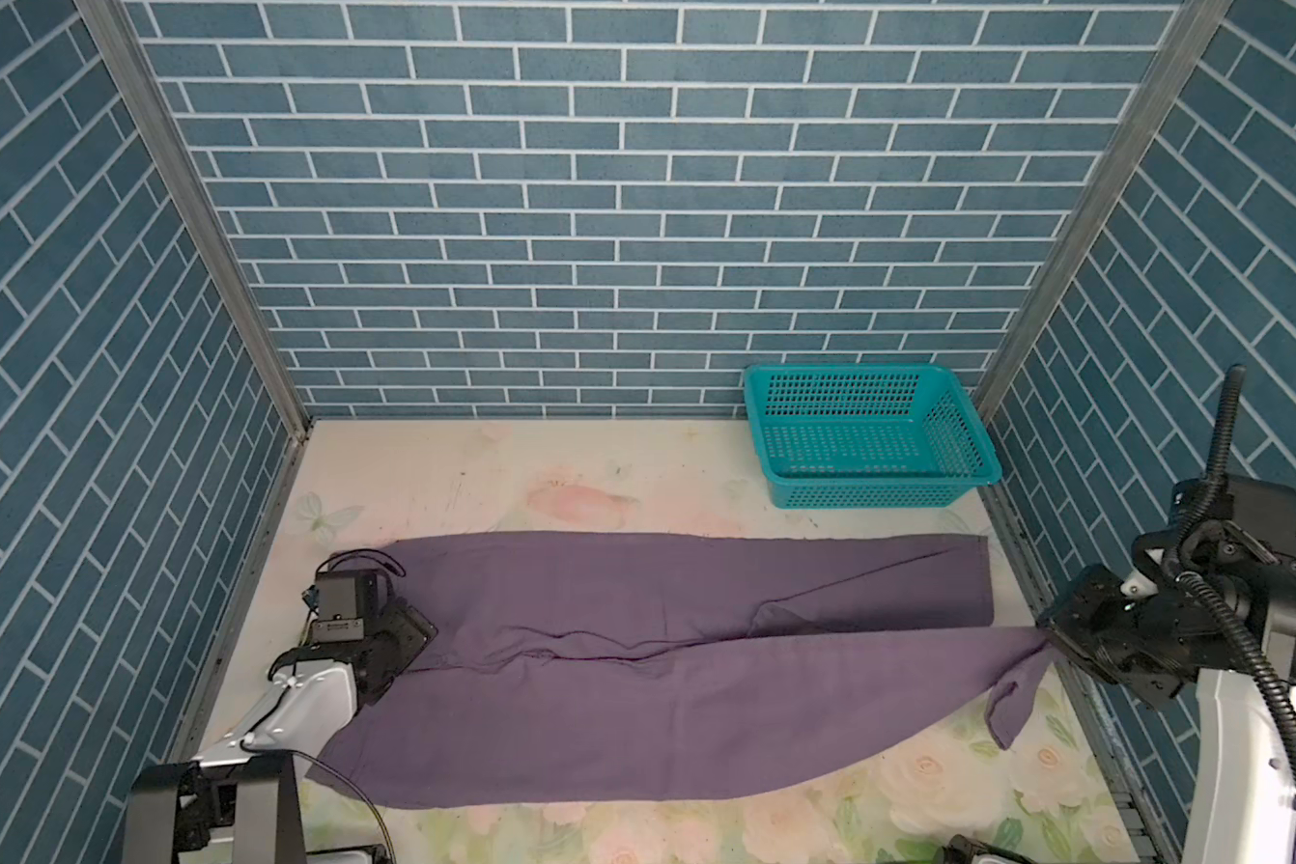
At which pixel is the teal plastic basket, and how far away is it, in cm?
(898, 436), 121.8 cm
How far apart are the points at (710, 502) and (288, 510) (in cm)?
66.2
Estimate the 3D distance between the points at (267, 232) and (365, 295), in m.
0.151
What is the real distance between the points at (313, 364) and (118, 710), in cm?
59.1
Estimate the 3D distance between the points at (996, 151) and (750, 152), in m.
0.317
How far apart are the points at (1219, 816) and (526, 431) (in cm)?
100.9
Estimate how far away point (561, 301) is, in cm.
108.5
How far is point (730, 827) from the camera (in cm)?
82.4
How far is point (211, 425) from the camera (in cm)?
100.8
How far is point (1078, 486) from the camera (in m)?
1.006
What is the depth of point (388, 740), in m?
0.871
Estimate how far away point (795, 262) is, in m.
1.033
